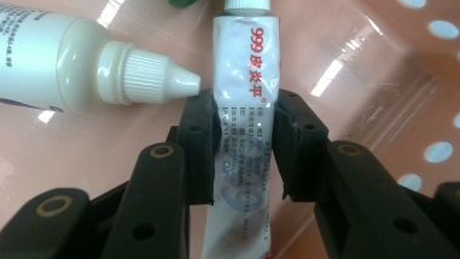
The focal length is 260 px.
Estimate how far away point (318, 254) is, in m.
0.107
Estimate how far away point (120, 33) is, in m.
0.100
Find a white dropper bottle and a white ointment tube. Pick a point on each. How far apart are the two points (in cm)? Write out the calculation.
White dropper bottle: at (63, 56), depth ~ 7.2 cm
White ointment tube: at (246, 104), depth ~ 8.4 cm
Gap in the image plane ~ 5.3 cm
Depth gap = 8.4 - 7.2 = 1.2 cm
Distance = sqrt(gap in the image plane**2 + depth gap**2) = sqrt(5.3**2 + 1.2**2) = 5.4 cm
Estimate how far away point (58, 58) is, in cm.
7.2
